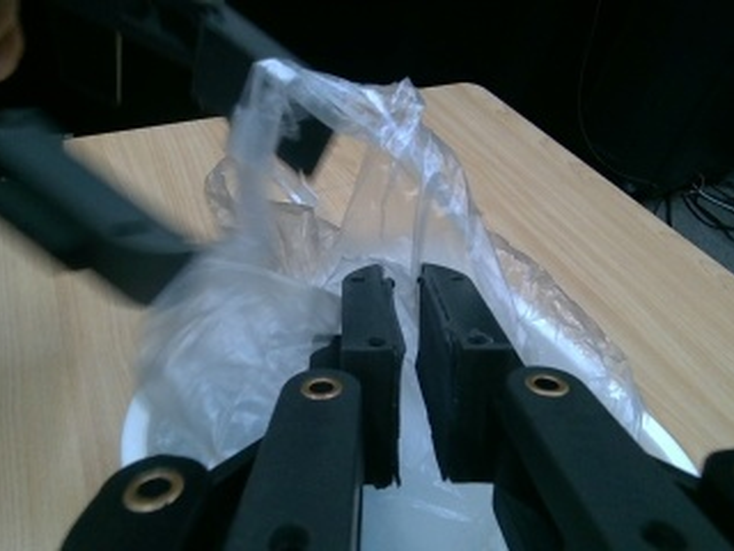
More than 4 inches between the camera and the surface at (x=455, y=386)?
no
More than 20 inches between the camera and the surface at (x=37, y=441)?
no
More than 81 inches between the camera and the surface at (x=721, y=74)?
no
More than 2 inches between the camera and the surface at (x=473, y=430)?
yes
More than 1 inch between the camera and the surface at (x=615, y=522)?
yes
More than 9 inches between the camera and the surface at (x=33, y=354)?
yes
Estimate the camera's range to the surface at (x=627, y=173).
about 61.9 inches
